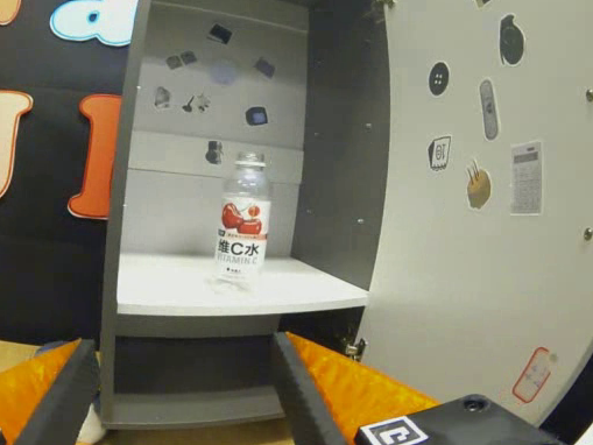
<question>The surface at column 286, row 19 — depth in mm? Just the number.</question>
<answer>715</answer>
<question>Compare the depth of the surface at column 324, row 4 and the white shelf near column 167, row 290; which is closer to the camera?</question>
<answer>white shelf near column 167, row 290</answer>
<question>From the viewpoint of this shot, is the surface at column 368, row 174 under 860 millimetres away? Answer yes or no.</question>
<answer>Yes</answer>
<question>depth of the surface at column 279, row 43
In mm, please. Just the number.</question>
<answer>714</answer>
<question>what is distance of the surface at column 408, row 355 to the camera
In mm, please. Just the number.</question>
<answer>437</answer>
